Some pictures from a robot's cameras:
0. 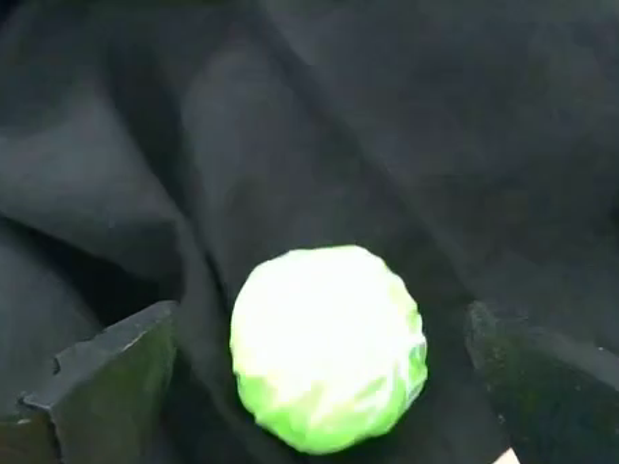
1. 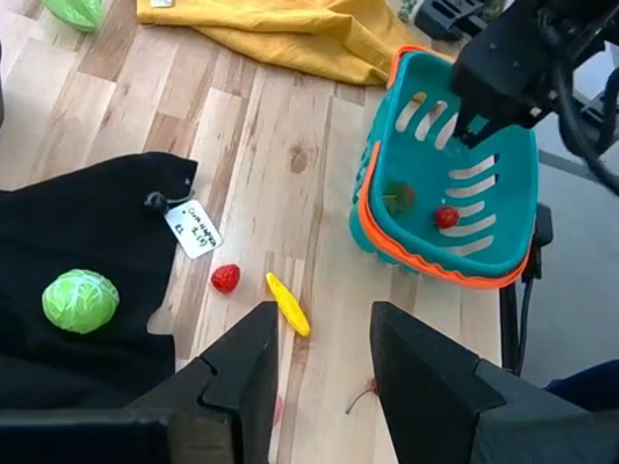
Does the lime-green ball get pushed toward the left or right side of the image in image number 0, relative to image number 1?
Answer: Right.
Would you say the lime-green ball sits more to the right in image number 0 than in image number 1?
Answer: Yes.
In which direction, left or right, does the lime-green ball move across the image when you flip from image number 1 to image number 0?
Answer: Right.
